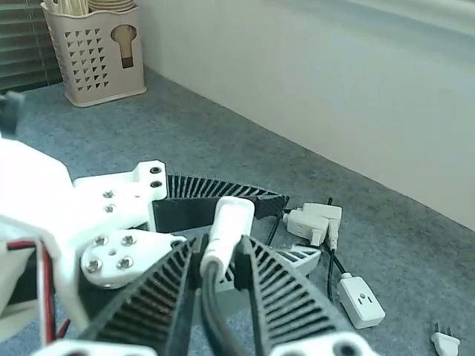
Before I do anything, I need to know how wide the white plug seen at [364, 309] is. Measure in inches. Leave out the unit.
1.3
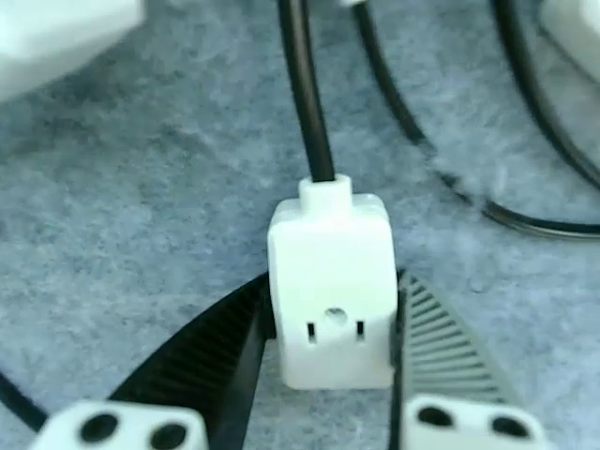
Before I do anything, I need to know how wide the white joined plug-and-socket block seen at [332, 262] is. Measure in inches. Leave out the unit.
1.3
